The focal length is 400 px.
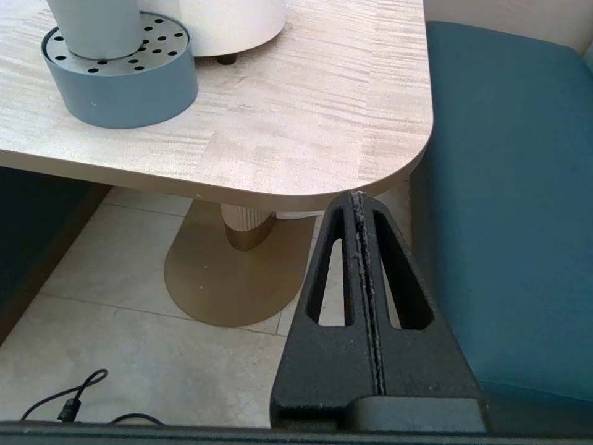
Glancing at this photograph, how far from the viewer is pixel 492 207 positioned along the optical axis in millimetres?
746

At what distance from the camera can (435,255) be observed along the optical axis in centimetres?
71.6

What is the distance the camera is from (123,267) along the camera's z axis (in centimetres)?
107.8

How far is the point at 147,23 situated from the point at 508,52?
1129mm

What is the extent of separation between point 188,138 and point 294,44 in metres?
0.207

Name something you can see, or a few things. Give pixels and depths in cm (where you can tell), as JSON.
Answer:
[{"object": "cable", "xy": [70, 395]}, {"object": "tray", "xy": [125, 86], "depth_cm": 33.0}]

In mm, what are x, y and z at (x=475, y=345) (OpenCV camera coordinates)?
(265, 181, 570)

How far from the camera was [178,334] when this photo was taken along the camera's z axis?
0.956m

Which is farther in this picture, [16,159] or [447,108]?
[447,108]

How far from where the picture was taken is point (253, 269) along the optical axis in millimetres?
1076

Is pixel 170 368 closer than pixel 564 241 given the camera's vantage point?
No

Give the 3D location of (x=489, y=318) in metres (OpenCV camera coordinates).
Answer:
(0.299, 0.148, 0.596)

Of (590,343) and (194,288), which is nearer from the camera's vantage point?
(590,343)

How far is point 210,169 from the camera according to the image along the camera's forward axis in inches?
13.27

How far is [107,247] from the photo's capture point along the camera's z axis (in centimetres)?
112.0

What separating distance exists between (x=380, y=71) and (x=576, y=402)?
535 millimetres

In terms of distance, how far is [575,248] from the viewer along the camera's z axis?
686 mm

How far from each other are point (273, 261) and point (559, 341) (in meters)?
0.696
